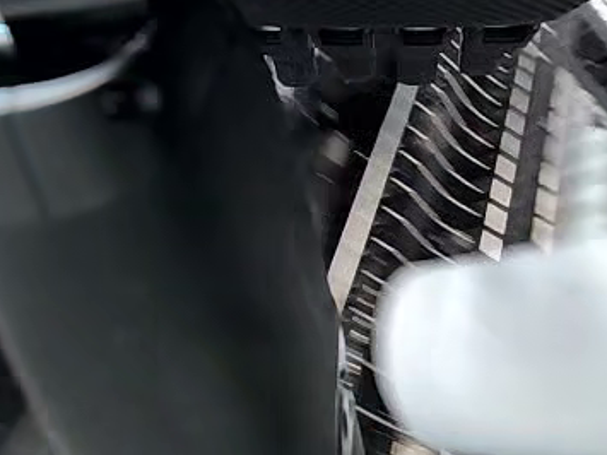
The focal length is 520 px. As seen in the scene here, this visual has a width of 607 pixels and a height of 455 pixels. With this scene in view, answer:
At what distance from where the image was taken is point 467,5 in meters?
0.065

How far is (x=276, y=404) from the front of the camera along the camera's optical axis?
67mm

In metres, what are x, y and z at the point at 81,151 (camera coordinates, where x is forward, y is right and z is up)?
(0.047, -0.019, 0.007)

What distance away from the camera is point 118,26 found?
1.99 inches

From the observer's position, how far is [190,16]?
5.2 centimetres

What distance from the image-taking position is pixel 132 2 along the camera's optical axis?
5.0cm

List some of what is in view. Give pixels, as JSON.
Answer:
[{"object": "cup", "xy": [566, 354]}]

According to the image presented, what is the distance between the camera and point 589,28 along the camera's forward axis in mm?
451

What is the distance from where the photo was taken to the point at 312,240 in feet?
0.232

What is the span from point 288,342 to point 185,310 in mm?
15

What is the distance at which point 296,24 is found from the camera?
3.01 inches

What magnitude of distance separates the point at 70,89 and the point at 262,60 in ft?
0.077

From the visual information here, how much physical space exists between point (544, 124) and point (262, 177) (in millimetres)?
379

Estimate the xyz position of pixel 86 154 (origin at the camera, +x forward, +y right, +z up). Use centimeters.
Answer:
(4.7, -1.8, 0.6)
